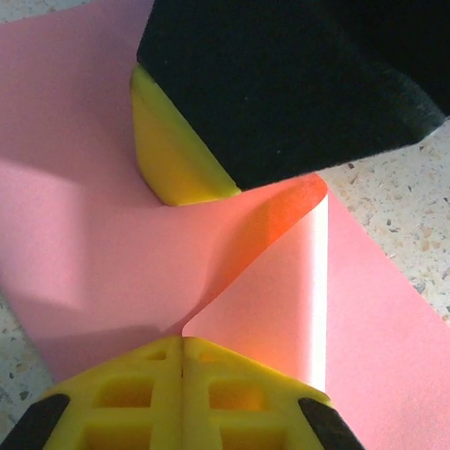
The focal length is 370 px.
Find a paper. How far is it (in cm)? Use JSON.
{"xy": [13, 112], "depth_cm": 11.1}
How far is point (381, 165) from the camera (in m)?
0.124
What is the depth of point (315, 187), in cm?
11.7
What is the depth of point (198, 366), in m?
0.074
